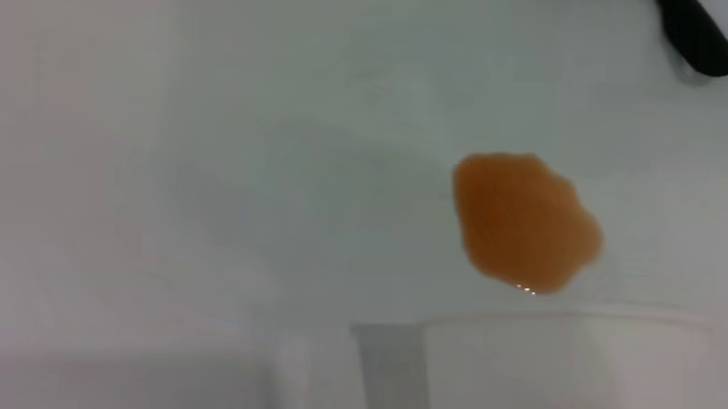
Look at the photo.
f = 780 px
Jaw opening for the blob near (526, 223)? 0.050 m
What's the z-distance of the blob near (526, 223) from the camera? 0.250 m
